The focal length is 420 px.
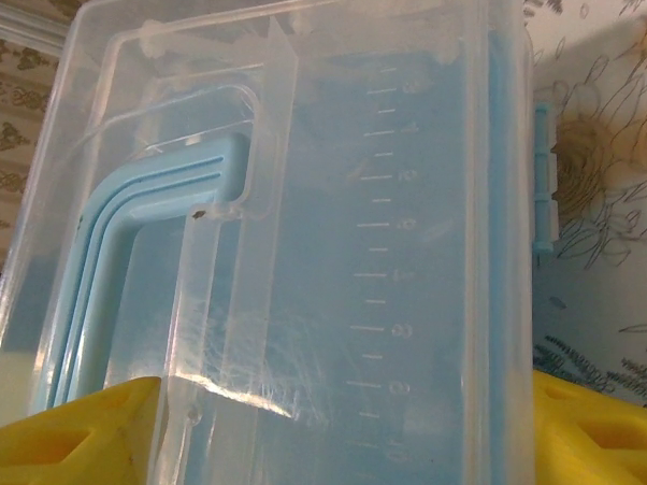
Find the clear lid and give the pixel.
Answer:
(413, 251)

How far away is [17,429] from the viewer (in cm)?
7.1

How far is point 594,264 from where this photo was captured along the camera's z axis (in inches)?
5.58

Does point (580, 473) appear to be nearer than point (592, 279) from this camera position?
Yes

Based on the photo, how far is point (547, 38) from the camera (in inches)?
6.93

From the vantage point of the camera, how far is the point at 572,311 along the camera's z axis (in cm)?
14.6

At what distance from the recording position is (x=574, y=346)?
0.469ft

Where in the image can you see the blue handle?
(112,261)

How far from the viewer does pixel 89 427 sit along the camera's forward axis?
0.233 ft

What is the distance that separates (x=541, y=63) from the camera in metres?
0.177

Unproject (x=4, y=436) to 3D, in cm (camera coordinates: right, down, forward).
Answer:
(-5.3, 3.2, 7.0)

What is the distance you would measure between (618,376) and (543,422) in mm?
74

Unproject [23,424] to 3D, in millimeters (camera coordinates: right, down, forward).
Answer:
(-52, 31, 72)

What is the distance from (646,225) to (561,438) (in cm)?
9.3

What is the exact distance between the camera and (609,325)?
0.134 metres

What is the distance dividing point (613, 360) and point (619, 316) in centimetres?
1.4

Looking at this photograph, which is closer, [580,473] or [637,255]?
[580,473]

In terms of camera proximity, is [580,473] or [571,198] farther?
[571,198]
